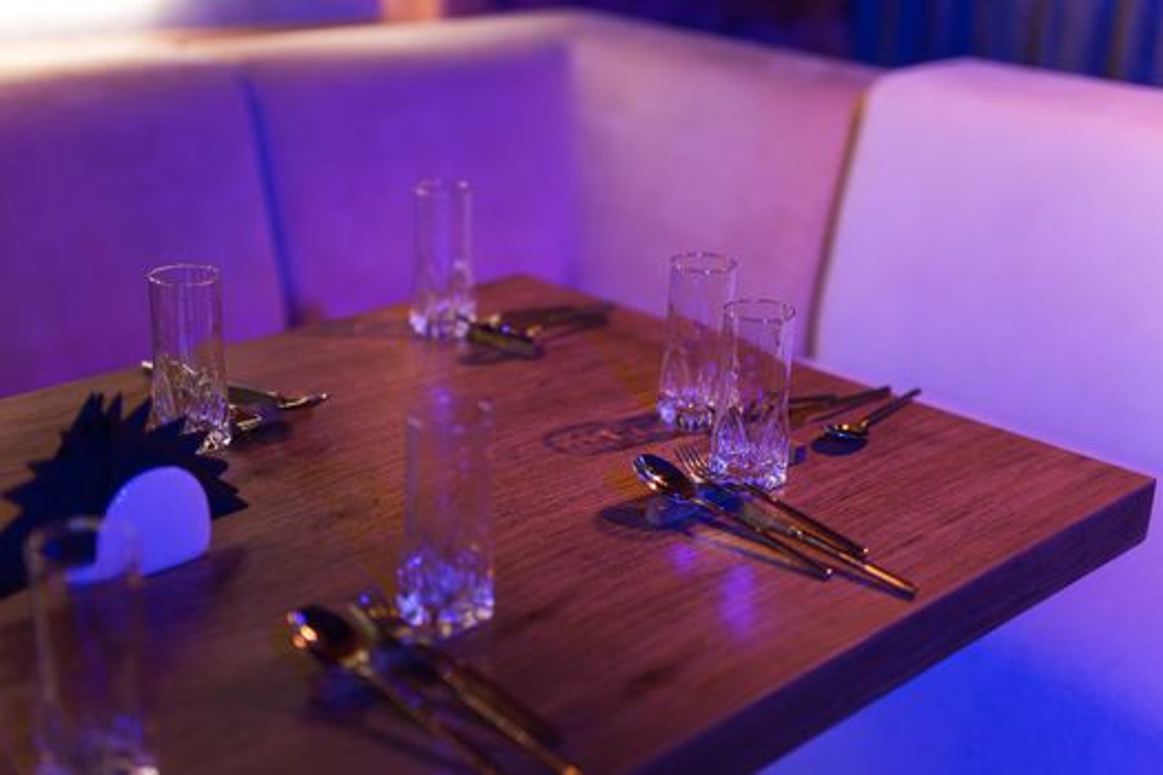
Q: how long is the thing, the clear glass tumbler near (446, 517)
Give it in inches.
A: 6.1
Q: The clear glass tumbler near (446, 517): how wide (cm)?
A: 5.5
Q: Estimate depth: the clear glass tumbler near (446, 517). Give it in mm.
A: 1417
